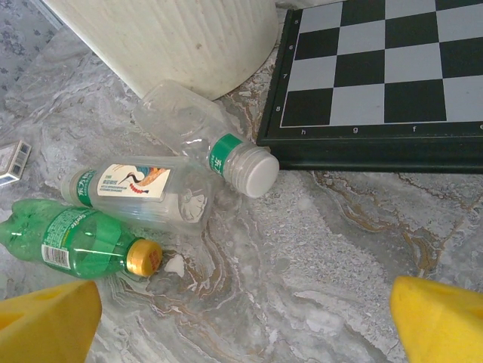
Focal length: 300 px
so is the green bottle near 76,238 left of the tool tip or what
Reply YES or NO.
YES
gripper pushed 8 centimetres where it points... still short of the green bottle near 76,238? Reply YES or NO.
YES
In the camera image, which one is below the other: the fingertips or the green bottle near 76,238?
the fingertips
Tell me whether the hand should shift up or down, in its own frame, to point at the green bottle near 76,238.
down
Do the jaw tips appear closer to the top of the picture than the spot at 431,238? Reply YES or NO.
NO
